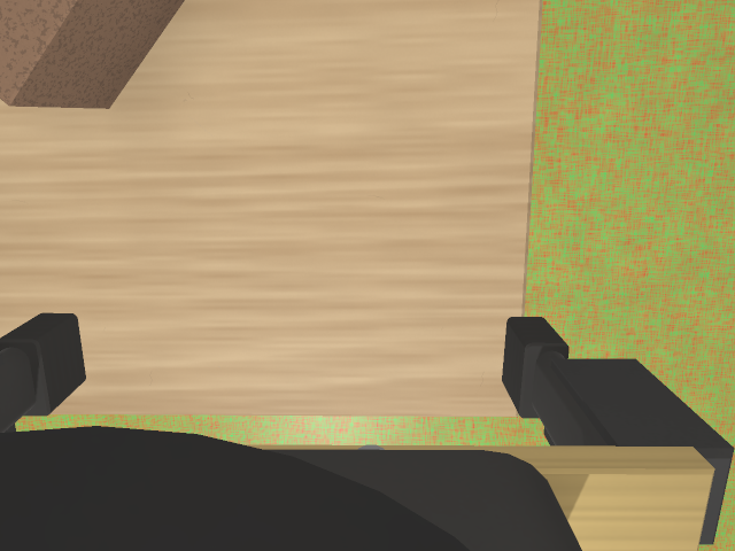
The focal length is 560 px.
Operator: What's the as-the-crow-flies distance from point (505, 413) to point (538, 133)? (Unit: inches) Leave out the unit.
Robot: 25.4
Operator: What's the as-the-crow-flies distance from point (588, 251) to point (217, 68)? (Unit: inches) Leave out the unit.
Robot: 30.1
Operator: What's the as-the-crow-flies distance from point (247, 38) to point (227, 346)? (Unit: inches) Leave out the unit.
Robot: 6.2
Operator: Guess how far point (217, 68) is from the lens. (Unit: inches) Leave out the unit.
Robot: 10.6
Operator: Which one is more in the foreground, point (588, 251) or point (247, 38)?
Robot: point (247, 38)
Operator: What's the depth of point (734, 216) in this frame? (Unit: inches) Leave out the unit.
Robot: 34.3
